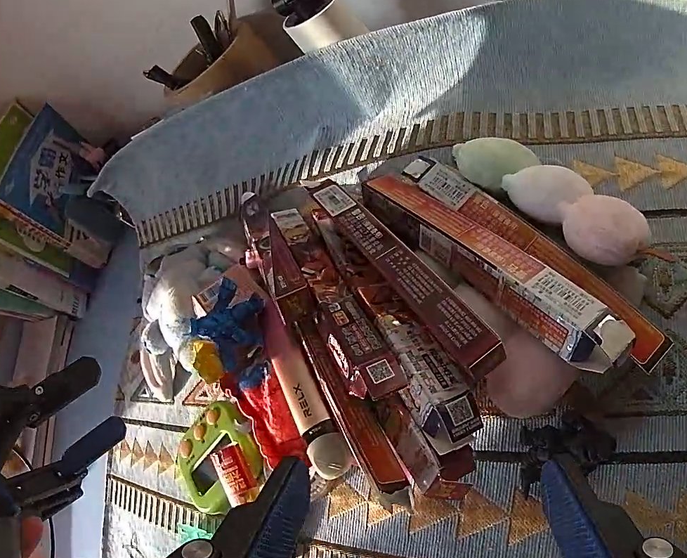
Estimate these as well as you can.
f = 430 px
Find which of the spot at pixel (284,202) and the spot at pixel (586,547) lies farther from the camera.
the spot at pixel (284,202)
In three-dimensional space, how far apart are the spot at pixel (115,61) and the spot at pixel (251,101)?
227mm
Where along the depth axis is the spot at pixel (617,252), counting from the camera?
162mm
